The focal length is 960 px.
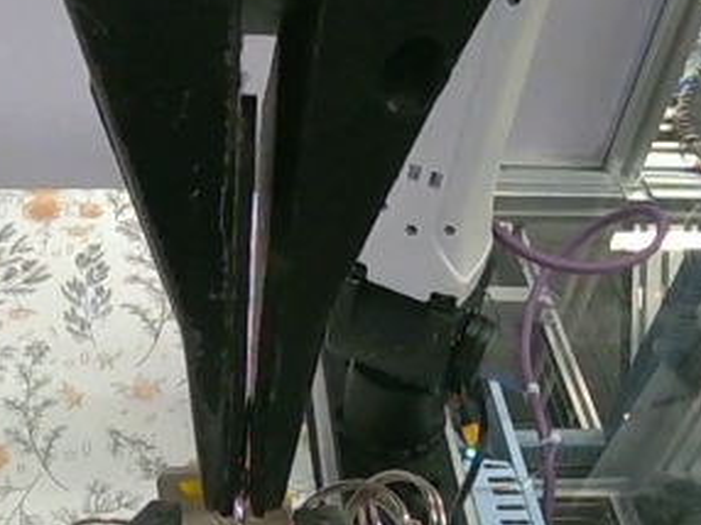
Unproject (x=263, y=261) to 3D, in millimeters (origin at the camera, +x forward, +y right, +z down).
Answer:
(123, -11, 0)

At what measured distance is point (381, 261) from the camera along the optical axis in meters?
0.486

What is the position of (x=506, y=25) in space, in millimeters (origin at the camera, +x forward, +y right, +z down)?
(409, 61, -93)

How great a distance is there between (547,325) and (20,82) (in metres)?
0.451

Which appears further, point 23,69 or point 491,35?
point 23,69

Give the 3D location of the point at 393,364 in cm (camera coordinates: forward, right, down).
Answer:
(51.3, 2.2, 5.5)

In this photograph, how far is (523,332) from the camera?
704 mm

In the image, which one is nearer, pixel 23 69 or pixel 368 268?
pixel 368 268

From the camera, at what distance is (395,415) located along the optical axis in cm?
56.1

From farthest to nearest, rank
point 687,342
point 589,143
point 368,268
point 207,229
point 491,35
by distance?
point 589,143 → point 687,342 → point 368,268 → point 491,35 → point 207,229

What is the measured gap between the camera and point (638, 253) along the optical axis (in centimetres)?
78.9

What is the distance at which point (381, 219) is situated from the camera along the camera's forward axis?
0.474 meters

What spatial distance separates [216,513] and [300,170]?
2.45 inches

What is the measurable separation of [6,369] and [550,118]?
49.9cm

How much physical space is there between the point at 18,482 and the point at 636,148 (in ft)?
1.925

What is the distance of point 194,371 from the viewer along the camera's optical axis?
0.425 ft

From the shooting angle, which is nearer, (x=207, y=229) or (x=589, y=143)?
(x=207, y=229)

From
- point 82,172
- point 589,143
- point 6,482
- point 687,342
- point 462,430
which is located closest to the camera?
point 6,482

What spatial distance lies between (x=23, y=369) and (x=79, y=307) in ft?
0.226

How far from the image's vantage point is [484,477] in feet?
1.941

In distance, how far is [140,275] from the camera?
699 mm

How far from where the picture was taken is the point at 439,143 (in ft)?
1.451

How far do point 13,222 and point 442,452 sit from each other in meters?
0.379
